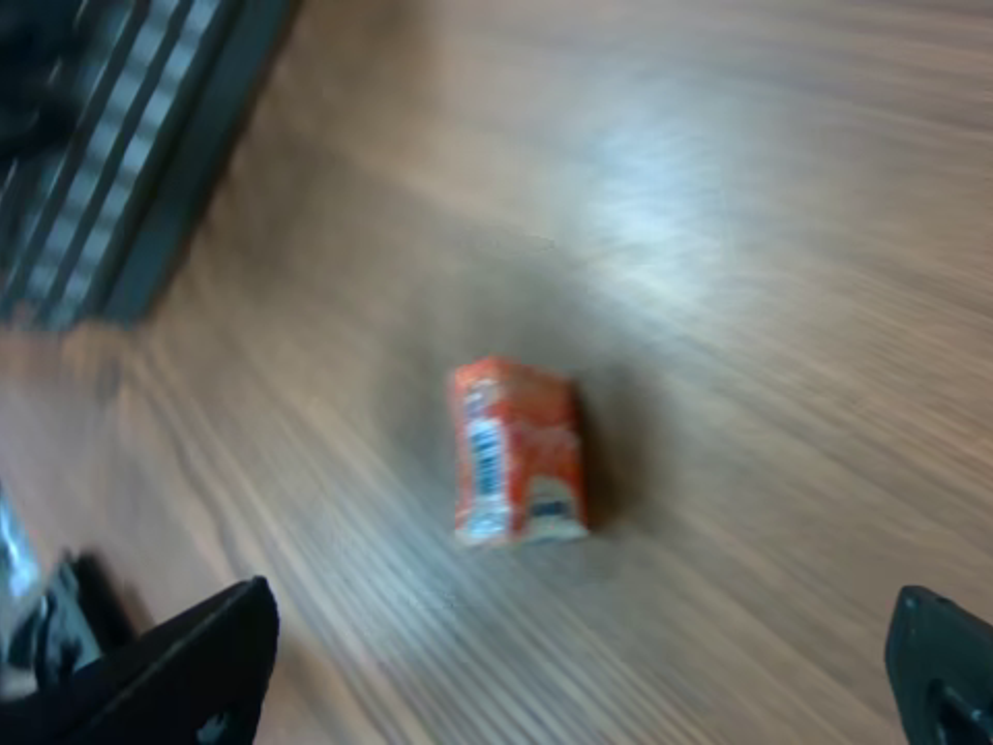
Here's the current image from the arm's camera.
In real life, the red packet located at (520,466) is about 7cm long.
